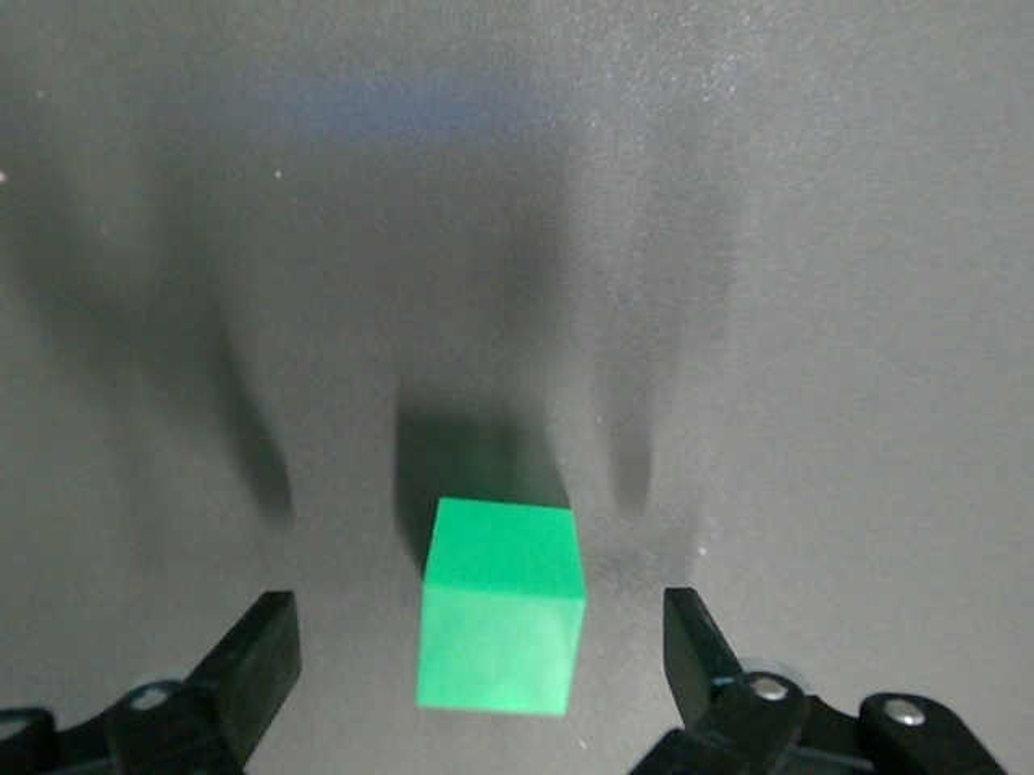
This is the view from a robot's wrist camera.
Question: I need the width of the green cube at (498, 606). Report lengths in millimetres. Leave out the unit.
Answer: 33

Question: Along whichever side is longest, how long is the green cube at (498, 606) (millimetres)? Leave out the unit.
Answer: 48

